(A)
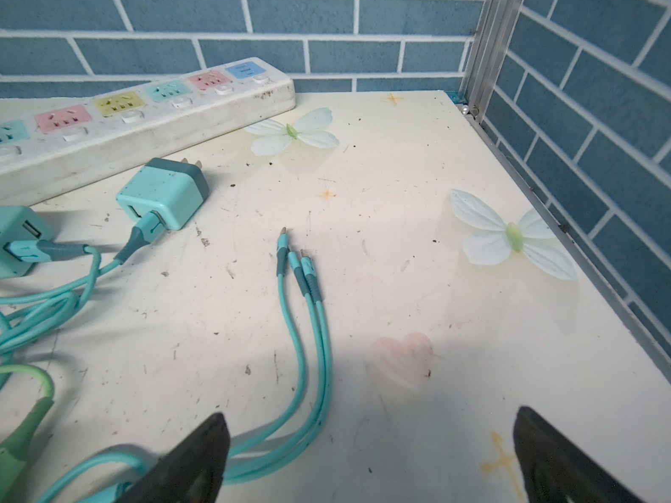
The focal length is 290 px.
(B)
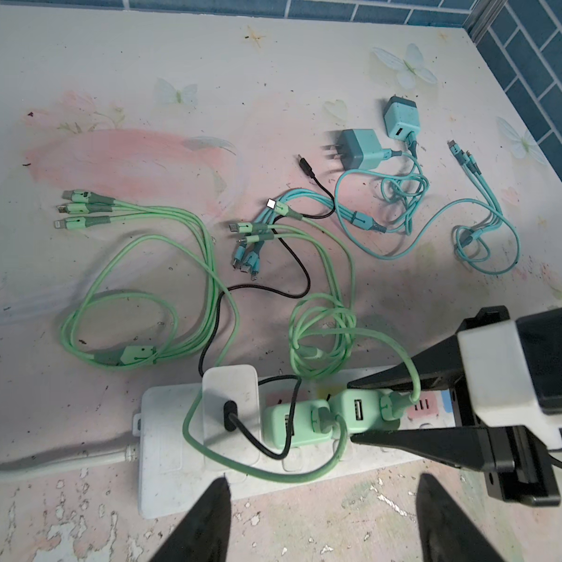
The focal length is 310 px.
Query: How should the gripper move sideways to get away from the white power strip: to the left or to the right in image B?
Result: right
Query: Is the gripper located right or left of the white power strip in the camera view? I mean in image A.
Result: right
